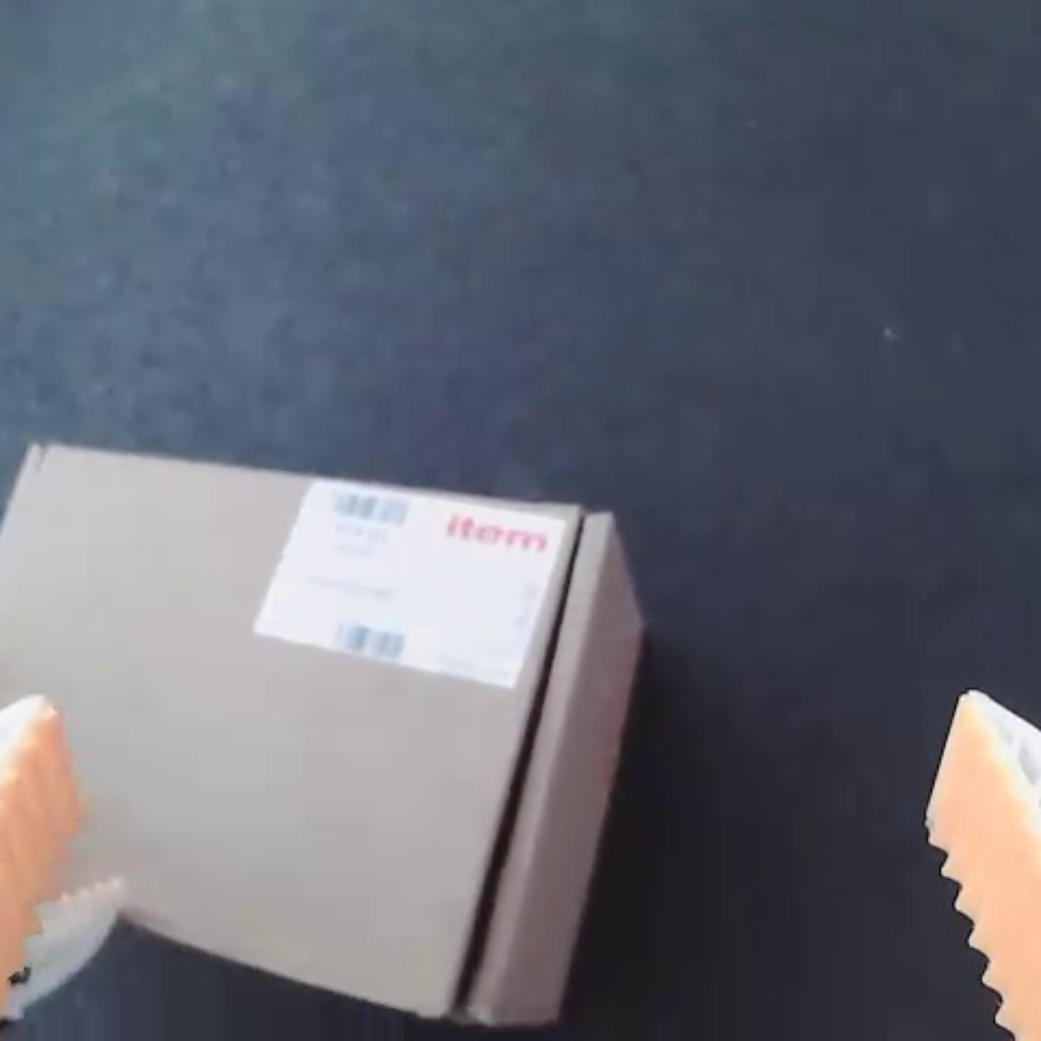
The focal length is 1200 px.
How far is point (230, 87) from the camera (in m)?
0.53
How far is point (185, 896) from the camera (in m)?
0.27
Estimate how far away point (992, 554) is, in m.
0.36
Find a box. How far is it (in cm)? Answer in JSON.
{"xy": [302, 736], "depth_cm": 28.3}
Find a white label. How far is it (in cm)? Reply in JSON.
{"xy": [410, 575], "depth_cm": 29.3}
